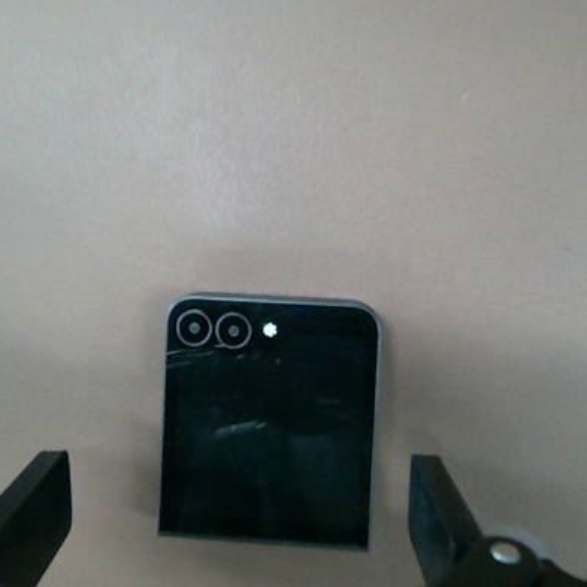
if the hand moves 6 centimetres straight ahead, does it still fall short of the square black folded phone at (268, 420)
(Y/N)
N
